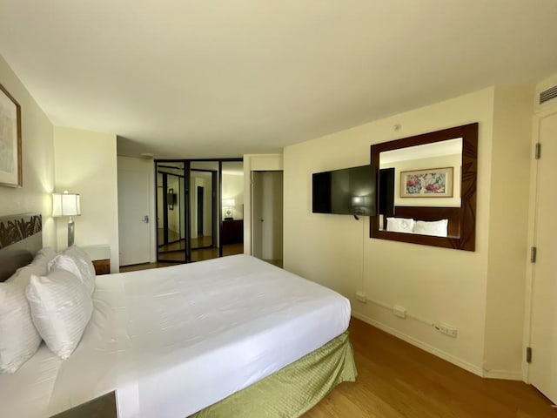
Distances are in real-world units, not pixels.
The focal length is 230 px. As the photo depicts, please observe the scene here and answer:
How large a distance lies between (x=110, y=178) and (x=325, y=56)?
3293 mm

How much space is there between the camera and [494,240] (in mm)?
1890

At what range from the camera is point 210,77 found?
174cm

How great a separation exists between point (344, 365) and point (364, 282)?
1.20 m

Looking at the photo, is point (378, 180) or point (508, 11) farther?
point (378, 180)

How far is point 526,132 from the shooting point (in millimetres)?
1847

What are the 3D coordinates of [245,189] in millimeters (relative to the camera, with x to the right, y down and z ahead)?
(-652, -391, 4598)

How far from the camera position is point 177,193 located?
5.38m

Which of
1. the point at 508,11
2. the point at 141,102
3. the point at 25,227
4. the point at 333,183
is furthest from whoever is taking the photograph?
the point at 333,183

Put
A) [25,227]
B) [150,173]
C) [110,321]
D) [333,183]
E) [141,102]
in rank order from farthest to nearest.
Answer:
[150,173] > [333,183] > [141,102] > [25,227] > [110,321]

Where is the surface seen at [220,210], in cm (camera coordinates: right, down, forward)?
(-131, 3, 521)

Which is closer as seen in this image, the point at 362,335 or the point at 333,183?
the point at 362,335

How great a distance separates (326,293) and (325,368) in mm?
525

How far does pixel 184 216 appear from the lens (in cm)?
530

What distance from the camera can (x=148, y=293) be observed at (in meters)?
1.93

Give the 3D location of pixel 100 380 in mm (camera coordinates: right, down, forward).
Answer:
(-776, 750, 1004)

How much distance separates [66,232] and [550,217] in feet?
16.5

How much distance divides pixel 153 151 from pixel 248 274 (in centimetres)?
334

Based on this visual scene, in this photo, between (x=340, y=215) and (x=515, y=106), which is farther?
(x=340, y=215)

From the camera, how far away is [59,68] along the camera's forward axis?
5.32ft

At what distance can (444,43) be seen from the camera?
1.36 meters

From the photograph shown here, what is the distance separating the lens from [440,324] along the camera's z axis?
85.2 inches

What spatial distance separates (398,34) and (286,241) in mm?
3253
